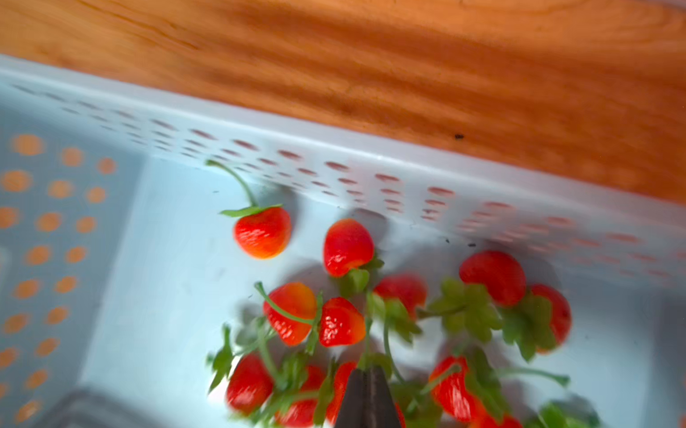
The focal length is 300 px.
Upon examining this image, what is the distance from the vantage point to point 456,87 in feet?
0.50

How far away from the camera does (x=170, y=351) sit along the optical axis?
172mm

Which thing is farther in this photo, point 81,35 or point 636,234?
point 81,35

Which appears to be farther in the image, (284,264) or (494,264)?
(284,264)

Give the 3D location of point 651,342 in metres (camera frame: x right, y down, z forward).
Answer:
(0.130, 0.051, 0.115)

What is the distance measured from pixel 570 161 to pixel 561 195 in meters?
0.10

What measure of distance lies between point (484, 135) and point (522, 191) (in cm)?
9.5

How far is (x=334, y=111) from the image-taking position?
6.61 inches

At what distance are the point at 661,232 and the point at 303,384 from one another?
0.13 metres

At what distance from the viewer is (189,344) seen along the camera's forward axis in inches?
6.67

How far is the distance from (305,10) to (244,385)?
0.19m

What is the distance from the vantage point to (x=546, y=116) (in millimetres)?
140

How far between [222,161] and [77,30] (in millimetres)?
182

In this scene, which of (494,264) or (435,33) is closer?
(494,264)

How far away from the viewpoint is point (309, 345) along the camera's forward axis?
0.470 ft

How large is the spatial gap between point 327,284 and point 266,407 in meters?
0.06

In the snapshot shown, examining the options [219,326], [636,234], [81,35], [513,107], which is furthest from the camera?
[81,35]

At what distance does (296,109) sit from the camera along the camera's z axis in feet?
0.57

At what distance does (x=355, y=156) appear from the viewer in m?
0.07

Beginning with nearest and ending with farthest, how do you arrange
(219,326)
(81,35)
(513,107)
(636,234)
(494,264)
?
(636,234)
(494,264)
(513,107)
(219,326)
(81,35)

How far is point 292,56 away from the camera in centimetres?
17.9

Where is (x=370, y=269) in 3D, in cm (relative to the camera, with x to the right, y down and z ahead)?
(1.4, 2.5, 14.5)

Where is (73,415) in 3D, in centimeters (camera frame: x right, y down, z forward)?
(-14.8, 10.5, 18.0)
